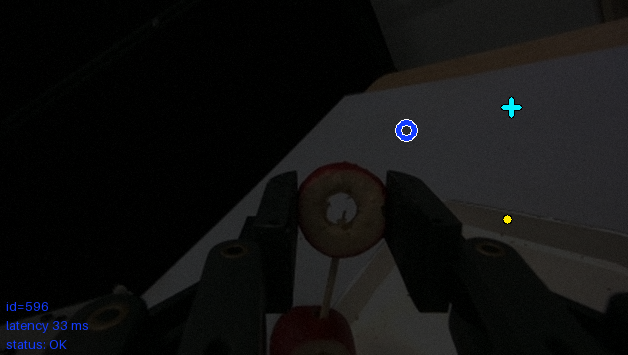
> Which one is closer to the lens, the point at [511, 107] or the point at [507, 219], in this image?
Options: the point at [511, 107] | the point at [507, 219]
the point at [507, 219]
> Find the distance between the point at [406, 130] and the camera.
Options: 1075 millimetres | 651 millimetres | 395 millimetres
395 millimetres
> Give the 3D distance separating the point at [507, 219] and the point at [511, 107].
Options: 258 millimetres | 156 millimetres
156 millimetres
